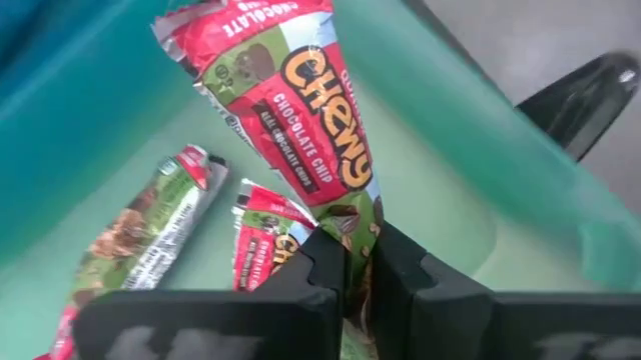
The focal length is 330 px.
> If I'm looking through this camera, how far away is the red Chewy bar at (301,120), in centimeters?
About 7.0 cm from the camera.
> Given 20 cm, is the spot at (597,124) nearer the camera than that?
Yes.
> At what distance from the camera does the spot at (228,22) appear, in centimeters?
I'd say 6.3 cm.
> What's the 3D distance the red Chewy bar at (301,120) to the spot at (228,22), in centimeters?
Best guess: 2.4 cm.
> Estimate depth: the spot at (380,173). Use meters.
The camera is 0.162 m from the spot at (380,173).
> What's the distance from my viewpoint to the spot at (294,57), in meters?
0.066 m, roughly.
